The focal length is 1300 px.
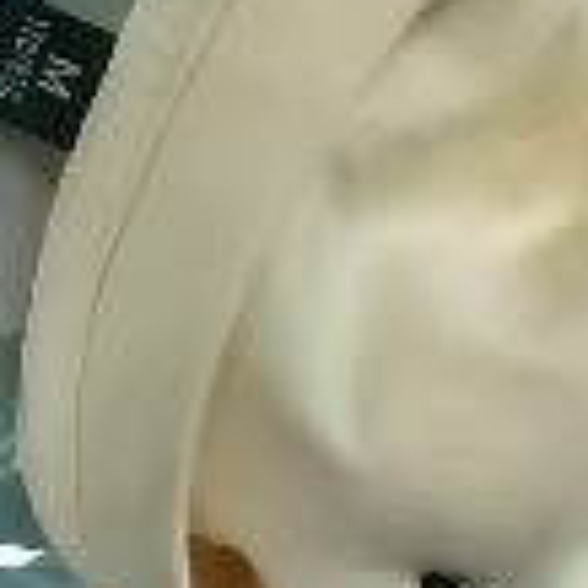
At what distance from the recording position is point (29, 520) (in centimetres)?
19.6

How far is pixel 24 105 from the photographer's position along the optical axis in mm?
173

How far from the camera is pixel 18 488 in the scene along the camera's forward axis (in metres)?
0.19

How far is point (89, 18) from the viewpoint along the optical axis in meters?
0.18

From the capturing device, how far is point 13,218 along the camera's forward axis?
181 millimetres

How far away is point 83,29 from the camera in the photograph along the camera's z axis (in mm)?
175
